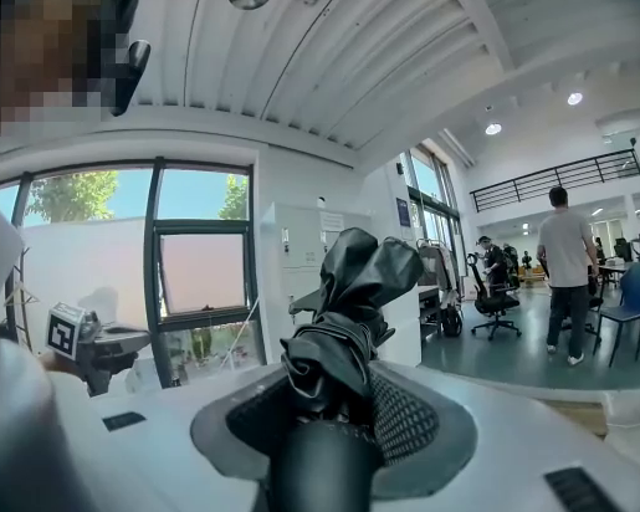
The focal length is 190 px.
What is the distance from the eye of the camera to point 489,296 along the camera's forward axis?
2.18 metres

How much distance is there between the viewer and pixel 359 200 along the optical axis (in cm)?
238.6

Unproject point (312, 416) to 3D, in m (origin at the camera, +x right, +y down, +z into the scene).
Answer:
(-0.005, 0.092, 0.087)

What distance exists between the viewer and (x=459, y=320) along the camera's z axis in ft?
7.54

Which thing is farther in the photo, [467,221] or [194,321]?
[467,221]

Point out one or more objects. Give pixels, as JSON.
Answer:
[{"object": "person", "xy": [566, 272]}, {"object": "umbrella", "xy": [348, 297]}]

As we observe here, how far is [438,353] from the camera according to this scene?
1.89 m

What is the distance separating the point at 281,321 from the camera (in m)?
1.22

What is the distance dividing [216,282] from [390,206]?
2.52 meters

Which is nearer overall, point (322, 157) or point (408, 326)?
point (408, 326)

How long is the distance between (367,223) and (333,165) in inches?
40.50

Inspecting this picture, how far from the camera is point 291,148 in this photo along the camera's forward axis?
1918mm

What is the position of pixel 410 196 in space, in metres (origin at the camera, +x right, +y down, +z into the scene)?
(1.883, -1.259, 3.624)

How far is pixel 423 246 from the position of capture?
292.7cm

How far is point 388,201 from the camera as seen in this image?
2.70 metres

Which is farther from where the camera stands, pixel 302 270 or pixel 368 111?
pixel 368 111

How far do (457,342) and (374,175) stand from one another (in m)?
2.67

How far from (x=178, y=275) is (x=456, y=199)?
6571 millimetres
